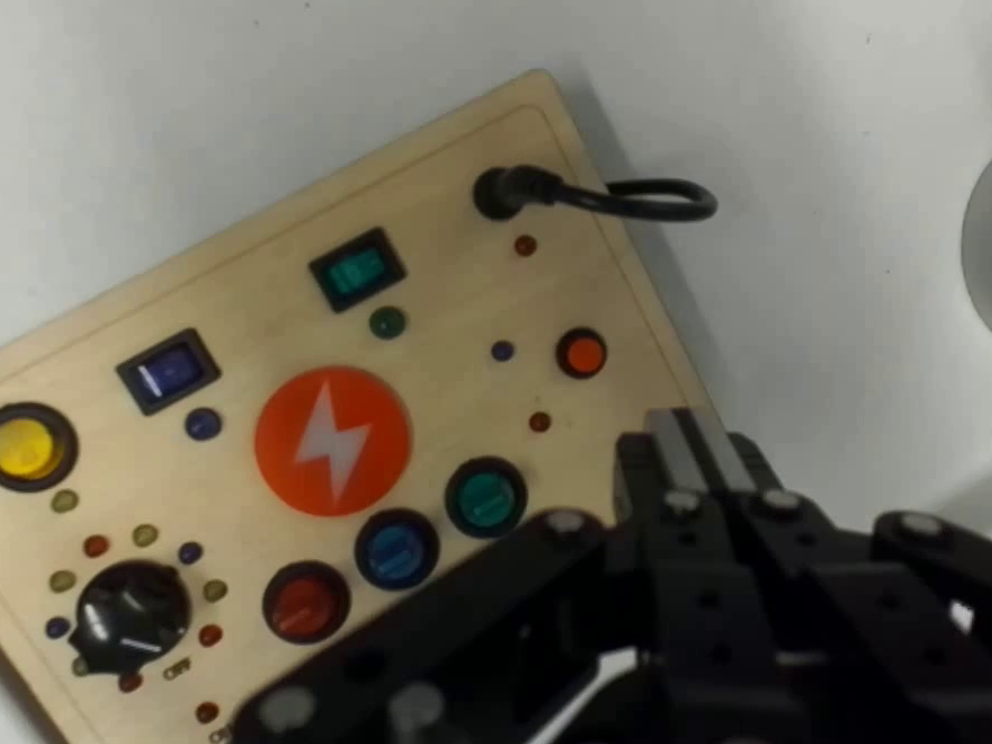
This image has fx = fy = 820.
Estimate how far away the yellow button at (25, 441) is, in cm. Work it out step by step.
Physical size ≈ 1.5 cm
Edges: (25, 418), (25, 479)
Size in the image = 479 − 418 = 61 px
Distance = focal length × physical size / size in the image = 820 × 1.5 / 61 = 20.2 cm
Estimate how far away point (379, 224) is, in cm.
21.0
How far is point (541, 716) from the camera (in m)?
0.114
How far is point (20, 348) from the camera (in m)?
0.199
